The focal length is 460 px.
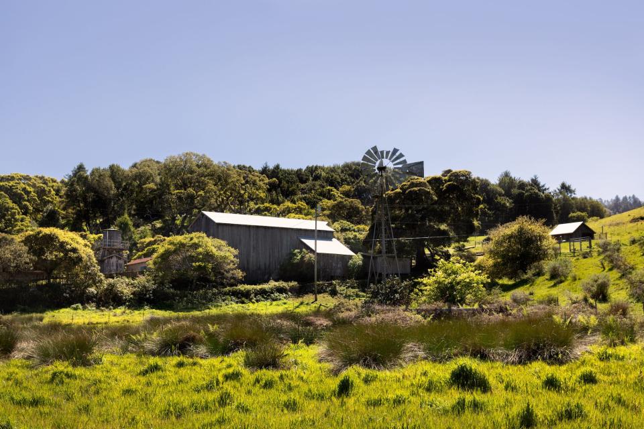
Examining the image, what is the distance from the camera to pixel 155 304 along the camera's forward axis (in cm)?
3550

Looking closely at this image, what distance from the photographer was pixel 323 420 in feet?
21.5

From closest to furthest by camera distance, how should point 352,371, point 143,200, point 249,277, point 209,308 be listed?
point 352,371, point 209,308, point 249,277, point 143,200

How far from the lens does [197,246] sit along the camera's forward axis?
38438 mm

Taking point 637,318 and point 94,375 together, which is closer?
point 94,375

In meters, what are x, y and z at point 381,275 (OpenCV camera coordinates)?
(6.38, 6.60, 49.31)

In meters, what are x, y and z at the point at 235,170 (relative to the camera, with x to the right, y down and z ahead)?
(-13.81, -6.99, 72.94)

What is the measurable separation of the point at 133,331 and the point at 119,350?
2926mm

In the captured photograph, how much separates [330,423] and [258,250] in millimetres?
40421

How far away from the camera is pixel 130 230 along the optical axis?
6319 cm

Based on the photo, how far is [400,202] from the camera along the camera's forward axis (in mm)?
50656

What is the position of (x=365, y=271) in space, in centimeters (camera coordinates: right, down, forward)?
(476, 614, 4969)

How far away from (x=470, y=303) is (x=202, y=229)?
99.6 feet

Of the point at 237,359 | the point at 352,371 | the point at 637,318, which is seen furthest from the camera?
the point at 637,318

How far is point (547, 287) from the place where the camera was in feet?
112

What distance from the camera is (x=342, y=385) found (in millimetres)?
8180

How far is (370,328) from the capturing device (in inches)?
491

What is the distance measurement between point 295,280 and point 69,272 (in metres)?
20.5

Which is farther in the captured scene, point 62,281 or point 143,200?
point 143,200

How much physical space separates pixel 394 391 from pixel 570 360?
4639mm

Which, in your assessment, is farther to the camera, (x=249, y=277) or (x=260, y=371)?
(x=249, y=277)

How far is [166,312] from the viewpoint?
1265 inches

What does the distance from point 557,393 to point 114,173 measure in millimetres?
76242
